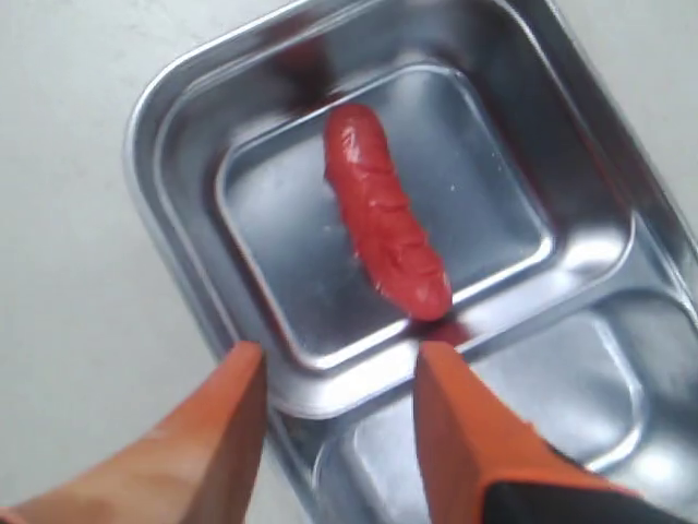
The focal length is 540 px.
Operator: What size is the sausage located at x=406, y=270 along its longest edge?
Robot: 9.1cm
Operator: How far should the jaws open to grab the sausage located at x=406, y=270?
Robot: 2.6cm
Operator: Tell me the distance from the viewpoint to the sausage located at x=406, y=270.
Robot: 20.6cm
